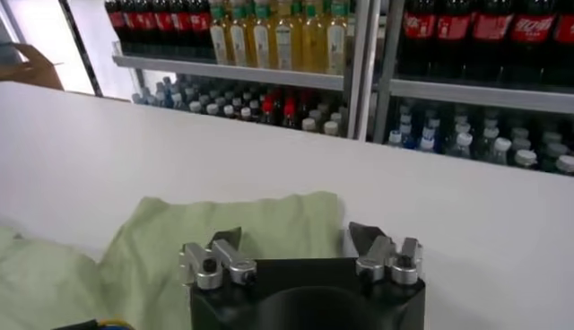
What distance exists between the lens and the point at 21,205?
0.884 feet

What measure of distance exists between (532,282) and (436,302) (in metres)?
0.065

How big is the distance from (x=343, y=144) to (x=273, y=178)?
95 mm

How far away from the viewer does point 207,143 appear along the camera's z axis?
1.143 ft

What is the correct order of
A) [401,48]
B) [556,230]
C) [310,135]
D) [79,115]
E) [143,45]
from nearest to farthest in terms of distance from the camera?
[556,230] < [310,135] < [79,115] < [401,48] < [143,45]

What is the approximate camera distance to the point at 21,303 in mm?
186

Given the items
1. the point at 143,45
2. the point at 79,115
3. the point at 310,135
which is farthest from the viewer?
the point at 143,45

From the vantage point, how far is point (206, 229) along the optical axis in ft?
0.769

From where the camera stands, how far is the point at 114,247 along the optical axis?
0.223 meters

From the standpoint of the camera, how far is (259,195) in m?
0.266

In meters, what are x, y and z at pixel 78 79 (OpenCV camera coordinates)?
(-1.687, -0.710, 2.347)

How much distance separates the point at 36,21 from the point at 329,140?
9.491ft

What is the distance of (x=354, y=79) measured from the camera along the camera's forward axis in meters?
0.665

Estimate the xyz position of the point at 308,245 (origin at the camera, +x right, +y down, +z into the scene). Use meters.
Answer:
(0.013, 0.056, 0.216)

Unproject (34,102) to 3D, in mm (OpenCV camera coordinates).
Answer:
(-425, -109, 490)

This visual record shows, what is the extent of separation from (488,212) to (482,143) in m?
0.643

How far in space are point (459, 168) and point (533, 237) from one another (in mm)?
91

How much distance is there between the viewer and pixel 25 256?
21.6cm

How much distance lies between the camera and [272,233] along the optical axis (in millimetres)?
227

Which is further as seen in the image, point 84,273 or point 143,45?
point 143,45

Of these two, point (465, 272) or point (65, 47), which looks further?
point (65, 47)

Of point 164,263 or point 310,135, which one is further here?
point 310,135

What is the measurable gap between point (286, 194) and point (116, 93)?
8.078ft
